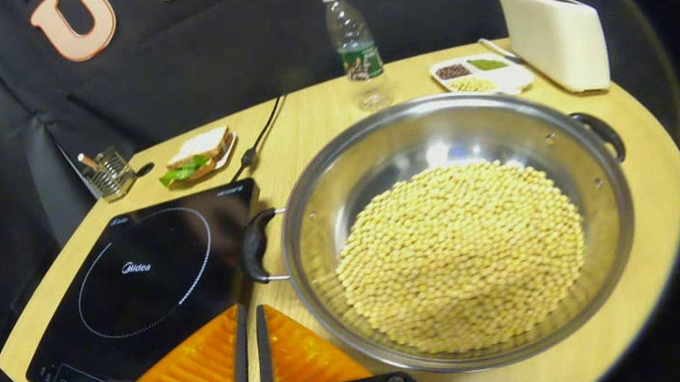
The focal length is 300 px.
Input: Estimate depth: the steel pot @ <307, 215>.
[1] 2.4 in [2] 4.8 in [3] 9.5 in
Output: [3] 9.5 in
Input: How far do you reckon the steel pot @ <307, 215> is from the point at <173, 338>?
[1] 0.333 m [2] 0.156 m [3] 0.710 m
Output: [2] 0.156 m
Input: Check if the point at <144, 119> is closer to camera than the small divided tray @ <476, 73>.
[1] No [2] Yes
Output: [1] No
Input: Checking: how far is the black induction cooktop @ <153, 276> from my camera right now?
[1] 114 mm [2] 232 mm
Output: [2] 232 mm
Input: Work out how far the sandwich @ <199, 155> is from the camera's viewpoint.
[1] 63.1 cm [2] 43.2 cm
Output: [2] 43.2 cm
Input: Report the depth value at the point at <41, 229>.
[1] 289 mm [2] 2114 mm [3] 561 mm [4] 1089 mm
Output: [3] 561 mm
